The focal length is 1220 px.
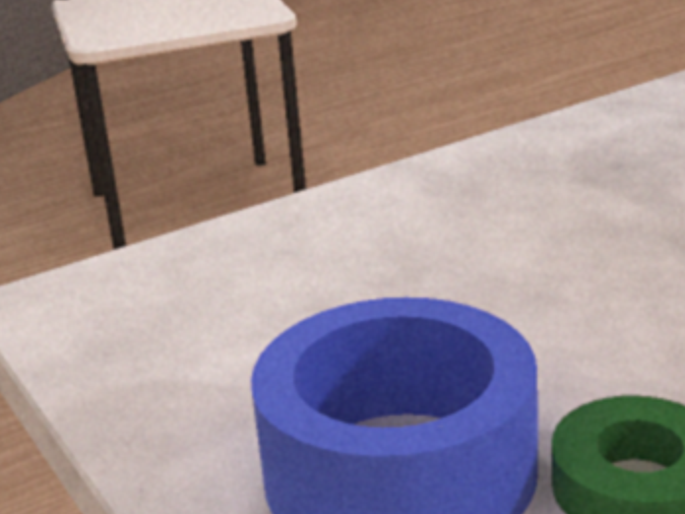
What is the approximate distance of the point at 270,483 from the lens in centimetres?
45.7

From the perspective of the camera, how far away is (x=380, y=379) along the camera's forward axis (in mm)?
509

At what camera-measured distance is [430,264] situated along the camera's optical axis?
0.634 m

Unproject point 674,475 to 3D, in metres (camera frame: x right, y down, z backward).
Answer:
(0.119, 0.078, -0.438)

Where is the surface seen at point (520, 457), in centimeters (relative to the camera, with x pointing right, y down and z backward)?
(6.4, 7.2, -44.2)

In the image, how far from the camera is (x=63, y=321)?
611 millimetres

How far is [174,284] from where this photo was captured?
2.088ft

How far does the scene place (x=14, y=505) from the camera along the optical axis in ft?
5.997

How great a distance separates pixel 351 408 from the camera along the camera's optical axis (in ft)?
1.673

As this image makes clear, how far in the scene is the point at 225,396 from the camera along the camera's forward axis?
54.0 centimetres

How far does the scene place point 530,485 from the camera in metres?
0.457
